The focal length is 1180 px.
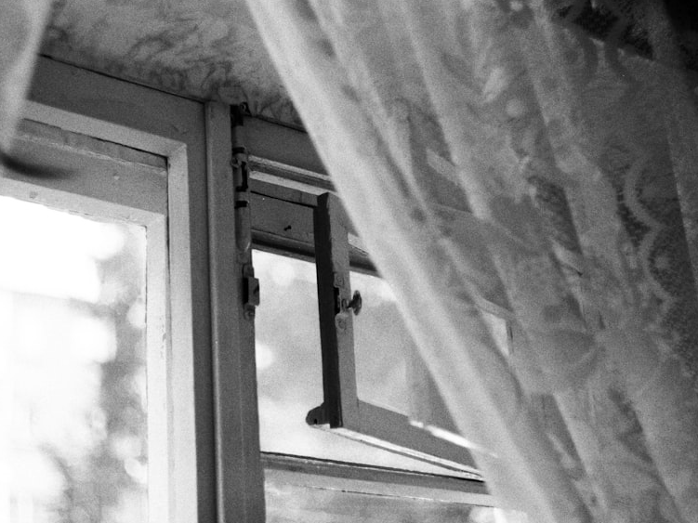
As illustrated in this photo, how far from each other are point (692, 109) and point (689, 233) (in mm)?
217

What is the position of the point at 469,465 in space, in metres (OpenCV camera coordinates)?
(0.19, 0.33, 1.88)

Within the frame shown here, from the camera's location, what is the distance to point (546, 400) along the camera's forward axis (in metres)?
1.31

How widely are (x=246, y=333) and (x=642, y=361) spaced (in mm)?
612

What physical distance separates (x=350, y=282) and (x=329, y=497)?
0.35 metres

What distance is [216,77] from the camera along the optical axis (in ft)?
6.10

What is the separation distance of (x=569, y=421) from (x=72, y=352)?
0.71 metres

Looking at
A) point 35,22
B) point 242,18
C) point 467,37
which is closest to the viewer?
point 35,22

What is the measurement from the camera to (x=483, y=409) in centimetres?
128

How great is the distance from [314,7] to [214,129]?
0.51m

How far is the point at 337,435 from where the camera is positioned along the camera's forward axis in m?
1.79

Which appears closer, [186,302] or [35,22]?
[35,22]

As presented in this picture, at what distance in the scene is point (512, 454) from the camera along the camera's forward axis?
4.17ft

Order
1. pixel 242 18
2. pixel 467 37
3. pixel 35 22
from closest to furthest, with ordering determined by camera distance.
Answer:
pixel 35 22
pixel 467 37
pixel 242 18

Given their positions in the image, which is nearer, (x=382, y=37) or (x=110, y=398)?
(x=382, y=37)

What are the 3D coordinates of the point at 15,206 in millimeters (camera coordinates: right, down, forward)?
(-483, -79, 1696)

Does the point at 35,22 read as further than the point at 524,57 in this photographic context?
No

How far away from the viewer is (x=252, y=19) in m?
1.77

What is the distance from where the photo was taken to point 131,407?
5.51 feet

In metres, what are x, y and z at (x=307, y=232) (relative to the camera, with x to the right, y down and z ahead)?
(-0.07, -0.05, 1.95)

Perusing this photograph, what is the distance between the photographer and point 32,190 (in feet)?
5.55

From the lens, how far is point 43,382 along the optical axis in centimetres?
159

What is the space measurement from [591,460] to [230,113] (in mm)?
883
